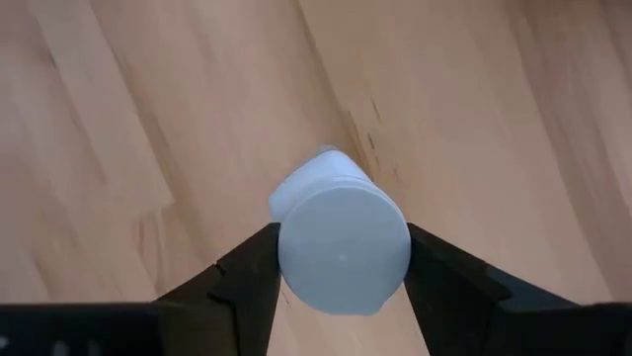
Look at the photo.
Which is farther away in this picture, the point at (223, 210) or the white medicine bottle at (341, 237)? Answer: point at (223, 210)
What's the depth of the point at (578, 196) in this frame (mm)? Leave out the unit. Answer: 197
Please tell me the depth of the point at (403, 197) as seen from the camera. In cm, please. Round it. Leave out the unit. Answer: 21
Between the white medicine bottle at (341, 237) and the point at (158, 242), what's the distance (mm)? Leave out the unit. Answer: 198
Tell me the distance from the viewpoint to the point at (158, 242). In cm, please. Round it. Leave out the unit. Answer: 24
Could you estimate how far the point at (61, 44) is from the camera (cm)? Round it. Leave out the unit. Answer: 24
